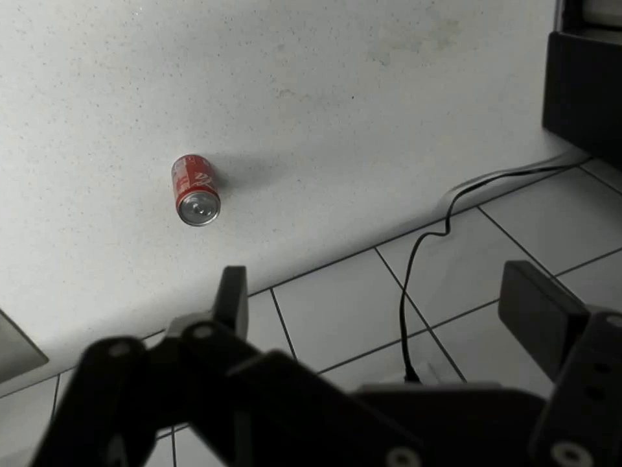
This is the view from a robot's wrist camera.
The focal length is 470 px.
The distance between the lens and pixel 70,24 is 20.5 in.
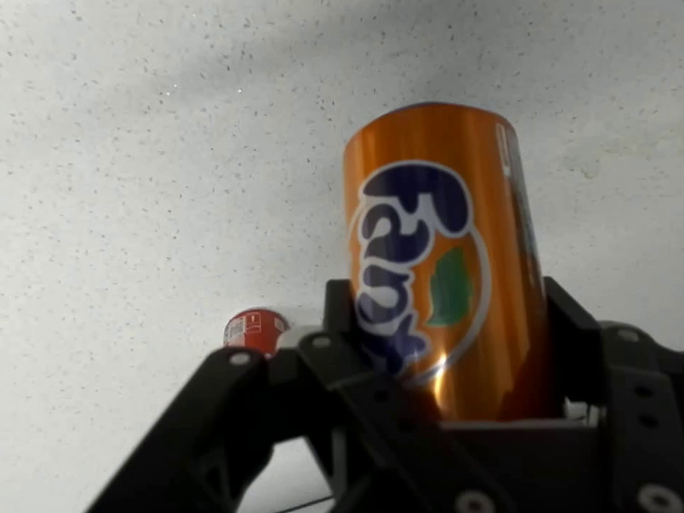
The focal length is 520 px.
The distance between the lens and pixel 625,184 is 17.2 in.
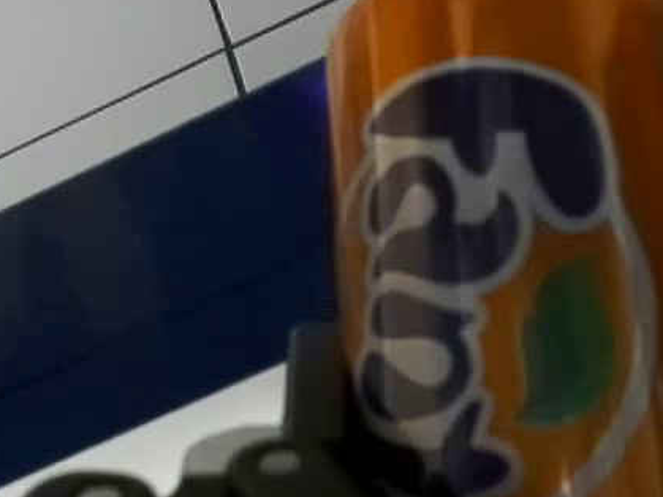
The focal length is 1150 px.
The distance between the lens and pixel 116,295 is 10.3 in.
